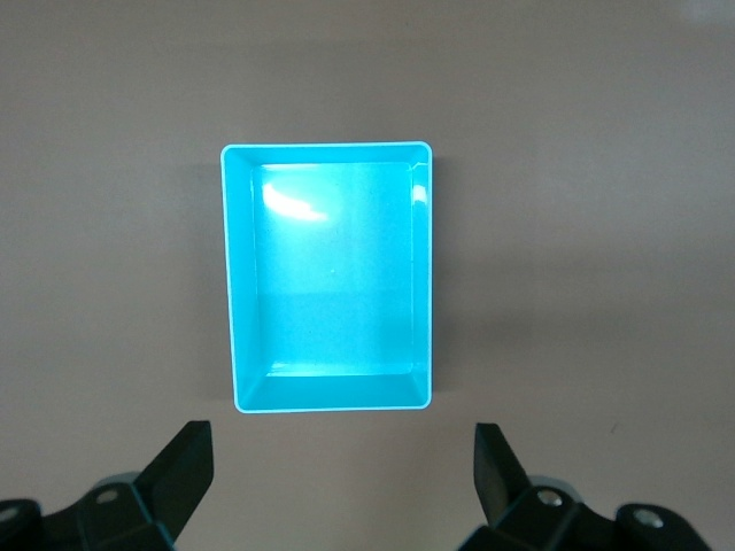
How far off is the blue container located at x=331, y=276 from whoever took this picture in inches? Leave out the unit.

24.6

What depth would a depth sensor at the camera report for the spot at x=686, y=349 in inches? Leave out the unit.

25.9

What's the camera's distance to the spot at x=487, y=234 in inches? Leave out the unit.

24.6

Depth reading at the spot at x=509, y=297 in inches? Leave out the unit.

25.1

I want to know how far the blue container located at x=331, y=276 is from the spot at x=686, y=349. Use inches. Leave out the unit.

21.2

How far off is the spot at x=289, y=52 from whoever took this picture in inches? Leave out the unit.

23.0

